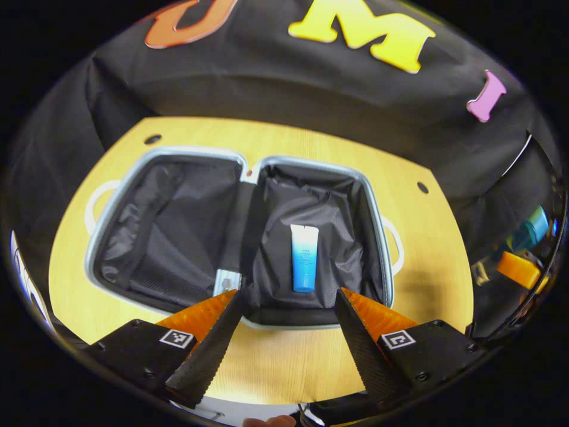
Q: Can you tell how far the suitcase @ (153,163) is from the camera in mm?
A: Roughly 282 millimeters from the viewpoint.
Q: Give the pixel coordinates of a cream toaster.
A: The camera can't see the cream toaster from here.
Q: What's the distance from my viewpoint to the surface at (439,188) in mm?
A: It's about 529 millimeters away.
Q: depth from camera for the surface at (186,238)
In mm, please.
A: The surface at (186,238) sits about 227 millimeters away.
